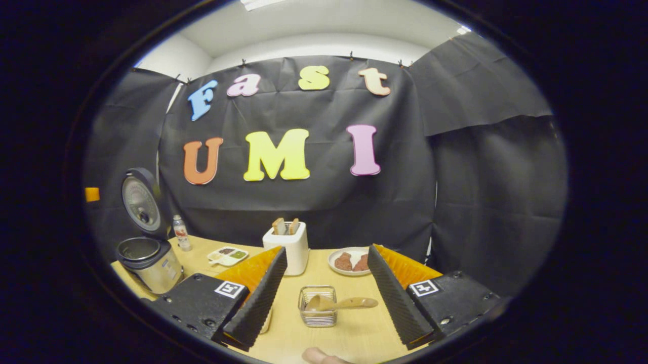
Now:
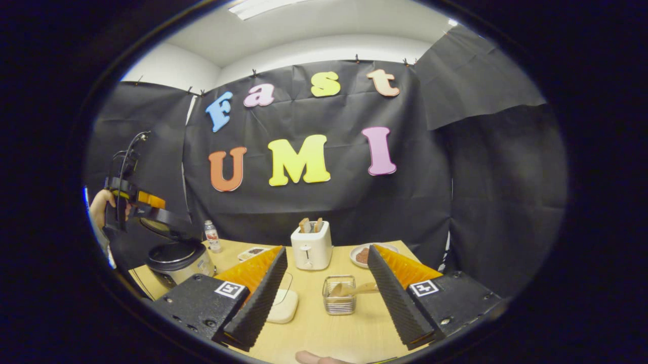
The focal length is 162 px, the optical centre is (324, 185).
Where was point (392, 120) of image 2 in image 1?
[380, 119]
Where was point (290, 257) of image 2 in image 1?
hidden
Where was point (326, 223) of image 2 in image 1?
[302, 225]
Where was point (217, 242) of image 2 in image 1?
[186, 240]
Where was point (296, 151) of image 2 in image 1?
[275, 145]
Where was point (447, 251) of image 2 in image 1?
[428, 256]
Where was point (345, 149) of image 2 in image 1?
[327, 146]
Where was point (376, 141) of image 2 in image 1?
[361, 139]
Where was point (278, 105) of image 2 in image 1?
[261, 96]
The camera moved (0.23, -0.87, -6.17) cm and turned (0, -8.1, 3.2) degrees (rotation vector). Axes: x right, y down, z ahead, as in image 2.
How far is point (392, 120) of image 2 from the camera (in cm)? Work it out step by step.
Match in image 1: (380, 119)
Lens distortion: too large to triangulate
Depth ≈ 81.6 cm
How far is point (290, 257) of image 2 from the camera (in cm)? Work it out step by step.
Match in image 1: hidden, so can't triangulate
Depth ≈ 64.8 cm
